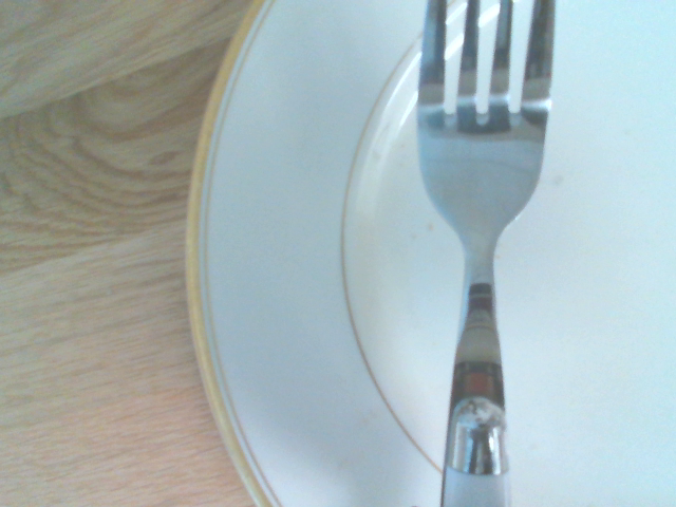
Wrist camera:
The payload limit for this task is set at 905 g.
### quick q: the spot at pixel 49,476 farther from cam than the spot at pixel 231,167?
yep

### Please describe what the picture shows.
The picture shows a metal fork with a light-coloured handle resting on a white plate with a gold-coloured rim, which sits on a wood-grained surface.

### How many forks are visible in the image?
There is one fork visible.

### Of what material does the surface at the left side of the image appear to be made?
The surface appears to be made of wood.

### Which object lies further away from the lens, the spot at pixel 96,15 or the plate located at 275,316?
the spot at pixel 96,15

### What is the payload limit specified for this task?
The specified payload limit is 905 g.

